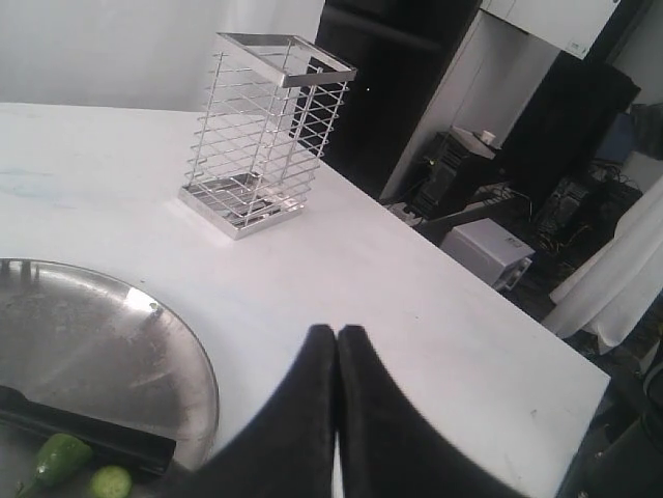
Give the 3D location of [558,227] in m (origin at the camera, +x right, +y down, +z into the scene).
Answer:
(1.435, 0.008, 3.221)

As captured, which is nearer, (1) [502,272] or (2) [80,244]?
(2) [80,244]

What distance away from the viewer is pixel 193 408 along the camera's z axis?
38.6 centimetres

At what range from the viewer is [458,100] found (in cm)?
240.7

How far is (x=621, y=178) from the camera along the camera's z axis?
314.0 centimetres

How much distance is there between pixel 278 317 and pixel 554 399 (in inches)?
13.69

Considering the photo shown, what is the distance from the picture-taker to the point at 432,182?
111.57 inches

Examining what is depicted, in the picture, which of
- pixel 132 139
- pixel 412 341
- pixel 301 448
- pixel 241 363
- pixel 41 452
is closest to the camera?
pixel 301 448

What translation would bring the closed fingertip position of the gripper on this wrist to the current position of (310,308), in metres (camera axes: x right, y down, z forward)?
(-0.024, 0.059, 0.447)

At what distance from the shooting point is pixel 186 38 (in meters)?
0.860

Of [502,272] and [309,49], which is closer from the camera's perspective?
[309,49]

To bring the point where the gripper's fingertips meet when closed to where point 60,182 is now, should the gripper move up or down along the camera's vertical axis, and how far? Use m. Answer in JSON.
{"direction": "up", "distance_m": 0.082}

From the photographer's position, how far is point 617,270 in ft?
5.633

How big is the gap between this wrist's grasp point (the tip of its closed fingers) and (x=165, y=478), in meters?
0.268

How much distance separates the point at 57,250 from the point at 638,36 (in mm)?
3330

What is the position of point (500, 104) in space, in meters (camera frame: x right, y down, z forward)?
(0.905, -0.647, 2.719)

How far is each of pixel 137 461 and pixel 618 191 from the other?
3323 millimetres

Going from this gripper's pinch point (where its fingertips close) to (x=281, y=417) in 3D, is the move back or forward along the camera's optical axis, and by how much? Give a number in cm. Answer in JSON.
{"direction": "back", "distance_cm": 4.1}

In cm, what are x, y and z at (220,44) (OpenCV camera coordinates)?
(-11.5, -19.1, 53.8)

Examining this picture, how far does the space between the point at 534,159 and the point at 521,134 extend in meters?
0.166

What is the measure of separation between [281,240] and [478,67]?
1.975 meters

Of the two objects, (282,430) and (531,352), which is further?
(531,352)

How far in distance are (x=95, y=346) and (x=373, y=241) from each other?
476 millimetres

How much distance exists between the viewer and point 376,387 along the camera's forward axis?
8.7cm

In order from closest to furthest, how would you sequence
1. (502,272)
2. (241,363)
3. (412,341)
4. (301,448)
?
(301,448) → (241,363) → (412,341) → (502,272)

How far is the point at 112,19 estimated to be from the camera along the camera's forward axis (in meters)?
0.760

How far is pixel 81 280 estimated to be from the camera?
43.6 cm
